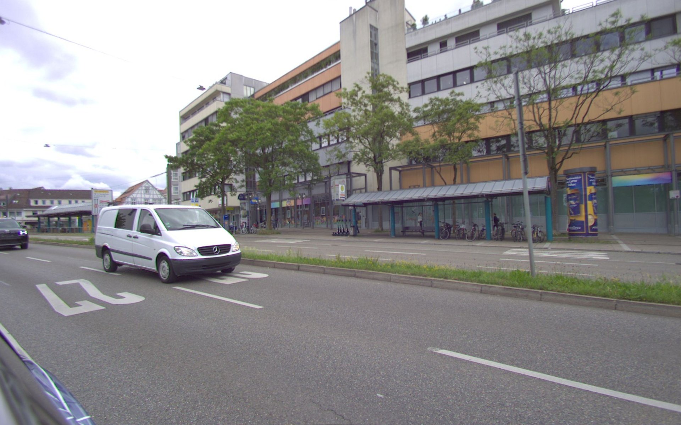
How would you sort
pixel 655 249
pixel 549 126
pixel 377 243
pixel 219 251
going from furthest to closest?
pixel 549 126 > pixel 377 243 > pixel 655 249 > pixel 219 251

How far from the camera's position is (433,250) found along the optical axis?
59.3ft

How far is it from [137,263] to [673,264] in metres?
16.9

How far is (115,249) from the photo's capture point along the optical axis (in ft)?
32.0

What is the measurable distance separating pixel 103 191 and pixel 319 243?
109ft

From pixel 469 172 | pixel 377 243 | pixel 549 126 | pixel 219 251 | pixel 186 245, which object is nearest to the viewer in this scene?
pixel 186 245

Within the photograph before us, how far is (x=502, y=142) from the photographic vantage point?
3171 centimetres

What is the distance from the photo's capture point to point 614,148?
1037 inches

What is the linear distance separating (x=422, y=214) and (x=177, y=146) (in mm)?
66685

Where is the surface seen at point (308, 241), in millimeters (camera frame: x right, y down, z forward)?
(-2061, 2193, 26847)

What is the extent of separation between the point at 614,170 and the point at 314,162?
23783 millimetres

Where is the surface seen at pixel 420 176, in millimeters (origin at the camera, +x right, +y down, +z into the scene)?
(8402, -3341, 34907)

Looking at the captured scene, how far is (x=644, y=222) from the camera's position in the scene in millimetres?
25346

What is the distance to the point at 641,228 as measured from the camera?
25.5 meters

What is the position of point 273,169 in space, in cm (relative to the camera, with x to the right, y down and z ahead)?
(-537, -352, 3090)

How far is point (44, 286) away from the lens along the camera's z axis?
8347 mm

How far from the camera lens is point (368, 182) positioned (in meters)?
39.0

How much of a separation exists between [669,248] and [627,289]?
15070 mm

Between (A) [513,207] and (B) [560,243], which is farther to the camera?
(A) [513,207]

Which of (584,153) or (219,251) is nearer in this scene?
(219,251)

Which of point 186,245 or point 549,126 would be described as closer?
point 186,245

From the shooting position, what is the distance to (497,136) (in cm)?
3109

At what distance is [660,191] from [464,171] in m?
13.5
